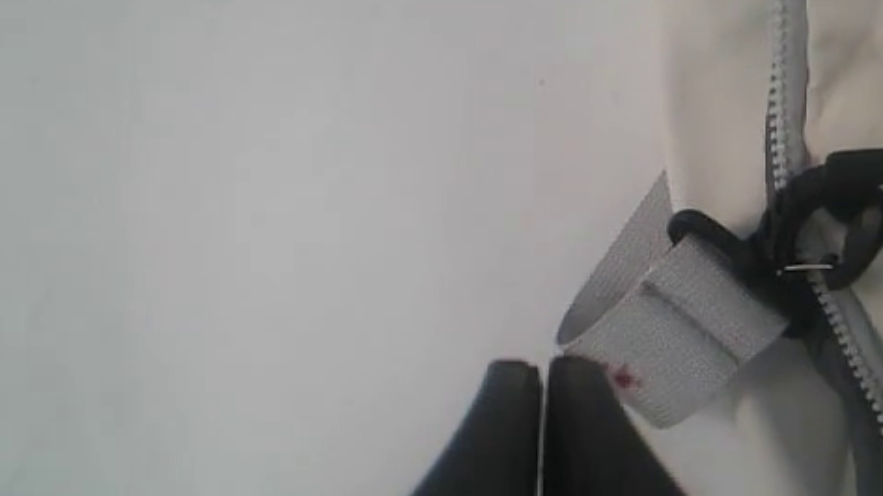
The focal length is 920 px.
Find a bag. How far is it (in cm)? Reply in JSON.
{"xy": [863, 297], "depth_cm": 25.4}
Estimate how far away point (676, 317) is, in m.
0.268
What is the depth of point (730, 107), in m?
0.264
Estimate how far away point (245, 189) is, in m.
0.318
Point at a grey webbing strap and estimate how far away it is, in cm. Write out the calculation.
Pixel: (659, 314)
Edge pixels: (606, 255), (720, 386)
Size in the image = sqrt((720 - 606)^2 + (386 - 255)^2) = 174 px
True size ≈ 5.5 cm
Distance = focal length * true size / size in the image = 920 * 5.5 / 174 = 29.1 cm
